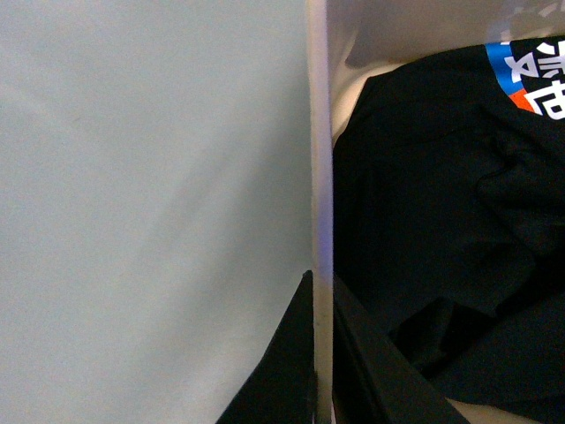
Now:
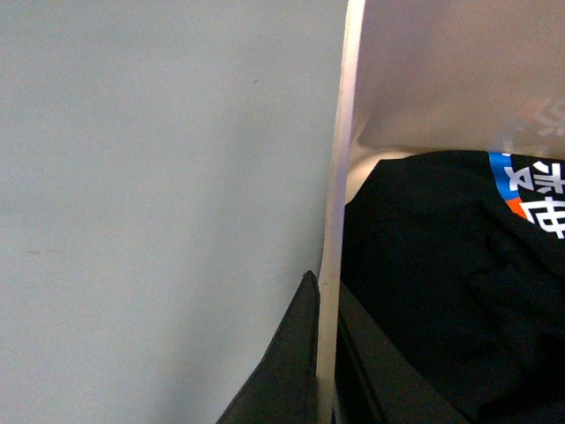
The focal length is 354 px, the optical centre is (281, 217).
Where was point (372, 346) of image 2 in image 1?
on the gripper
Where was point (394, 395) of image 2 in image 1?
on the gripper
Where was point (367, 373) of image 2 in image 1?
on the gripper
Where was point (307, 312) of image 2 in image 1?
on the gripper
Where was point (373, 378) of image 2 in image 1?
on the gripper
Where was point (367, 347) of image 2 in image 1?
on the gripper
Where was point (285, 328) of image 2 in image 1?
on the gripper
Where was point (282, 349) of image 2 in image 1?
on the gripper
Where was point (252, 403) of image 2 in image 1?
on the gripper
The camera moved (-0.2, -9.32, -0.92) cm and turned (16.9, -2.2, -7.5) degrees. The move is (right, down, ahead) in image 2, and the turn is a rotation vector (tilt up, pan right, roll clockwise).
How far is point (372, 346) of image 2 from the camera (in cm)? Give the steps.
In image 1: it moves with the camera, so can't triangulate
Depth by eye ≈ 7.0 cm
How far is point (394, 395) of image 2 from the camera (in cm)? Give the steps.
In image 1: it moves with the camera, so can't triangulate
Depth by eye ≈ 6.0 cm
